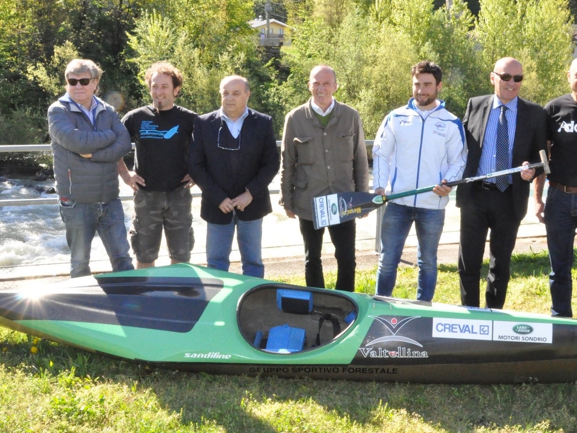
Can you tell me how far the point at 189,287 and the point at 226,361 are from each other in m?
0.56

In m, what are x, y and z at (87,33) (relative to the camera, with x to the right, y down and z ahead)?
(-9.06, -8.26, 28.07)

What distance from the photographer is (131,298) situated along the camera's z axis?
144 inches

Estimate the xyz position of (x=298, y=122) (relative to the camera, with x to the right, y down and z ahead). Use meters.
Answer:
(0.06, -0.60, 3.91)

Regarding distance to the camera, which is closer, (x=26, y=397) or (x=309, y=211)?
(x=26, y=397)

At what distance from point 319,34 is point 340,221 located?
93.4 ft

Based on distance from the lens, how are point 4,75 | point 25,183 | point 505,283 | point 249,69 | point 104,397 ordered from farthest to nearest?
1. point 249,69
2. point 4,75
3. point 25,183
4. point 505,283
5. point 104,397

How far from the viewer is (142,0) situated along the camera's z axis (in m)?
30.6

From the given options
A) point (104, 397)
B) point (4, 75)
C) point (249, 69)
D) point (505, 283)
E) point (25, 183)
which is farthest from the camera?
point (249, 69)

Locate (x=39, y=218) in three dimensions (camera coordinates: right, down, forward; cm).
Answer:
(-562, 5, 1418)

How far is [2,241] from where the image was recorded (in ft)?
40.4

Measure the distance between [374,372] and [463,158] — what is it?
1426 millimetres

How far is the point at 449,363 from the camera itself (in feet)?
10.7

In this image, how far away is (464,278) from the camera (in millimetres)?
3939

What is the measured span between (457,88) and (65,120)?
25463 millimetres

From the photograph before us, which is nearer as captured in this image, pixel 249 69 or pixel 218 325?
pixel 218 325

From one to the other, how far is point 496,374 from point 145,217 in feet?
7.93

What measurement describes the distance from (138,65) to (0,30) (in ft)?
19.0

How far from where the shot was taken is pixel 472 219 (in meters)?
3.80

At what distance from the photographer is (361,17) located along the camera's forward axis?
29.7 metres

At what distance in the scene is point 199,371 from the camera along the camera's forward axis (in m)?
3.40

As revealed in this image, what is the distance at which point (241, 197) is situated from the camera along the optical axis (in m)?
3.92

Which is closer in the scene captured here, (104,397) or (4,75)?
(104,397)
